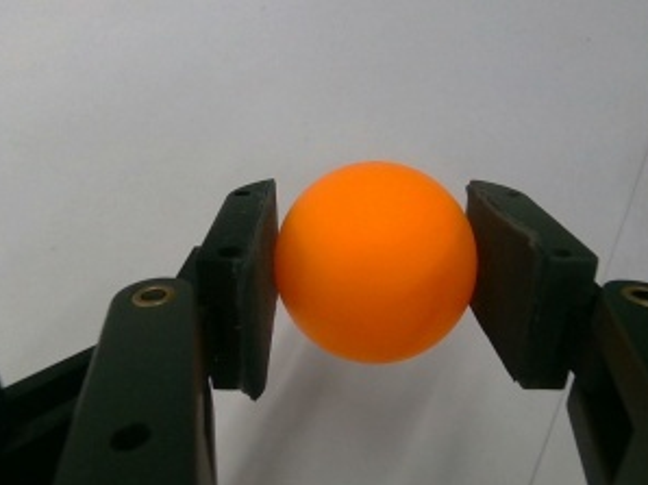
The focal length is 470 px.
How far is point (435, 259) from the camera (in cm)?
8.3
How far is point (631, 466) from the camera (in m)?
0.061
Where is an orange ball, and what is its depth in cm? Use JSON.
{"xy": [375, 255], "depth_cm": 8.0}
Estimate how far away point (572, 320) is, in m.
0.081
